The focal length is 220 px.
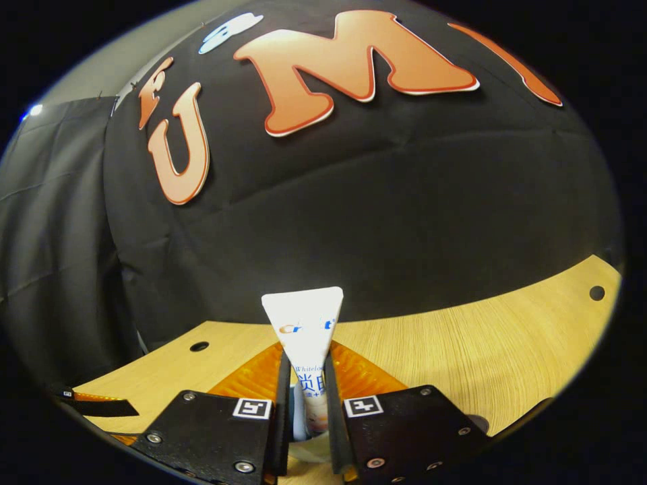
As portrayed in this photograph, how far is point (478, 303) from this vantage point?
0.952 feet

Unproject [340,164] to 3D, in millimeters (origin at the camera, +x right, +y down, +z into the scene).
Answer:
(25, -124, 285)

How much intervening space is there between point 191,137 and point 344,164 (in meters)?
0.345

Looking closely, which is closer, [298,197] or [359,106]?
[359,106]

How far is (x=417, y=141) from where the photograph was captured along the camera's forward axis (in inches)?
9.29

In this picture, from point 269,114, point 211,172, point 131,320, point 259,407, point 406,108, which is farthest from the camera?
point 131,320

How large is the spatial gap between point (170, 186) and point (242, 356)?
0.483m

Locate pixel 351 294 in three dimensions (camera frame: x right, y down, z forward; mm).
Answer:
(50, 102, 363)

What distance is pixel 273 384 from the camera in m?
0.081

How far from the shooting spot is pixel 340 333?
1.183ft

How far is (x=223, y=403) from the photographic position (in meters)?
0.053

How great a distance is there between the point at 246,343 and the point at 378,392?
39.5 cm

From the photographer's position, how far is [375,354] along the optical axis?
0.886 ft

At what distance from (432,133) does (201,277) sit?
609 mm

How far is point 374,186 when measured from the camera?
28.2 centimetres

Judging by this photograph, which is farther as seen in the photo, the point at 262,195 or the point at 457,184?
the point at 262,195

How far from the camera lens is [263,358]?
0.107 metres
